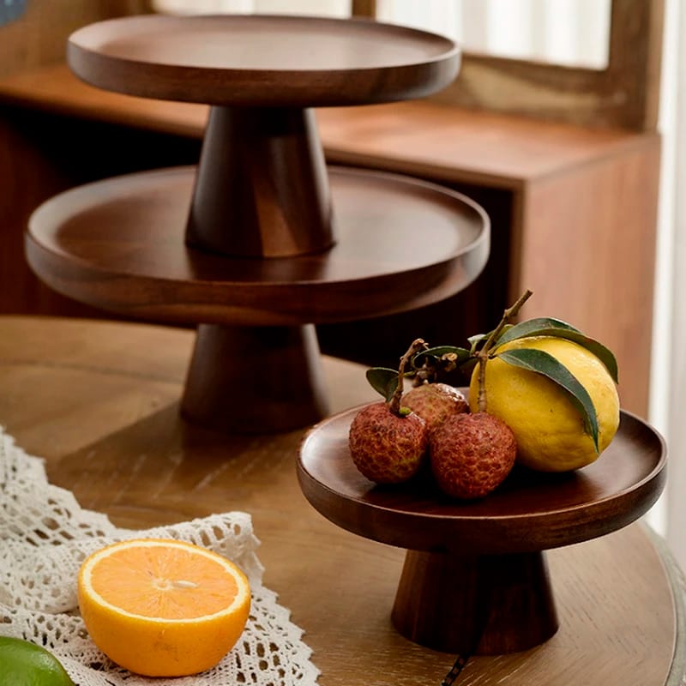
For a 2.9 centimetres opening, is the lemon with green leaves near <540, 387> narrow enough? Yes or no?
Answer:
No
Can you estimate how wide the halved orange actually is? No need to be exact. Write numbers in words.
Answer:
Eight centimetres
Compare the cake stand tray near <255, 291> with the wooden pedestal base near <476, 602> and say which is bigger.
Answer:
The cake stand tray
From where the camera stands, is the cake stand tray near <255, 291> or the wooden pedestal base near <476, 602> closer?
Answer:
The wooden pedestal base
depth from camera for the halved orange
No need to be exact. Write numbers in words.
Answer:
Ninety centimetres
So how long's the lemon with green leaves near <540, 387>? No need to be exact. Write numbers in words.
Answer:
Nine centimetres
